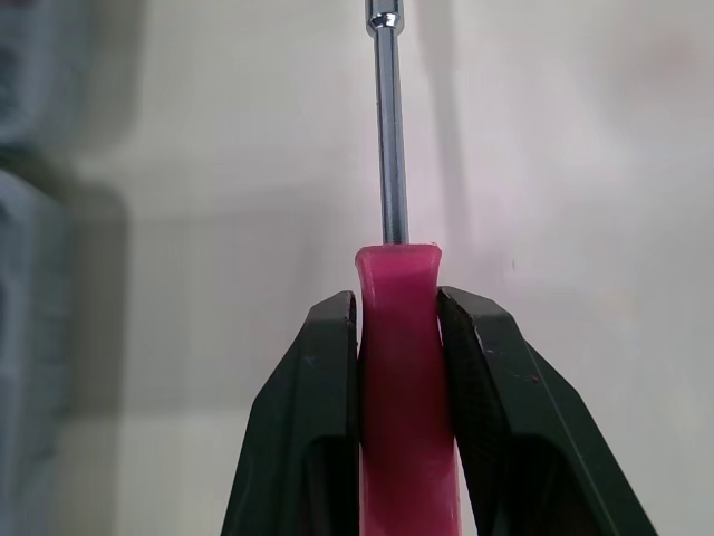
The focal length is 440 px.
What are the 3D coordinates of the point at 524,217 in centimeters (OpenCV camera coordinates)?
(4.6, -1.4, 12.0)

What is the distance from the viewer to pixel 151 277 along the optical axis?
0.421 feet

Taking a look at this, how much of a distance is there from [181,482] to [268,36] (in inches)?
5.24

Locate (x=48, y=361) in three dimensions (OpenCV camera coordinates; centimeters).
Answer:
(-8.4, 2.5, 11.8)

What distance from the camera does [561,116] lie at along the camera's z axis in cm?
12.0

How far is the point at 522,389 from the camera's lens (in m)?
0.063

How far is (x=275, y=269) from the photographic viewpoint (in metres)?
0.127

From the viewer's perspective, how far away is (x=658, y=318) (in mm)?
114

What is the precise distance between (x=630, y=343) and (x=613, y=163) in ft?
0.159

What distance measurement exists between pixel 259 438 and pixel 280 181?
0.085 meters

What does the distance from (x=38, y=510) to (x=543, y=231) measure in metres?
0.158

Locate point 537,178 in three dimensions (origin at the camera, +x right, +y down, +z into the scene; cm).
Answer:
(4.9, -2.5, 12.0)

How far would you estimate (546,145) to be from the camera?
4.73 inches

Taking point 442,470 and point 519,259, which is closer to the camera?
point 442,470

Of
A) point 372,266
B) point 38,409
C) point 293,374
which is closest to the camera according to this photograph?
point 293,374

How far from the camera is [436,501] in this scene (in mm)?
81

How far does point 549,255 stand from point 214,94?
0.108 metres

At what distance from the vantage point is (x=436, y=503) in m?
0.081

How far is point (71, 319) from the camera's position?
0.396 ft

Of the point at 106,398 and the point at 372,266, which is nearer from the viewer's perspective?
the point at 372,266

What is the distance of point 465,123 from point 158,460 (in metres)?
0.129

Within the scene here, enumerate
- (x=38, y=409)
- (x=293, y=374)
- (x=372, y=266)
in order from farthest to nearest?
(x=38, y=409), (x=372, y=266), (x=293, y=374)

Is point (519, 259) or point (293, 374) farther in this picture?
point (519, 259)
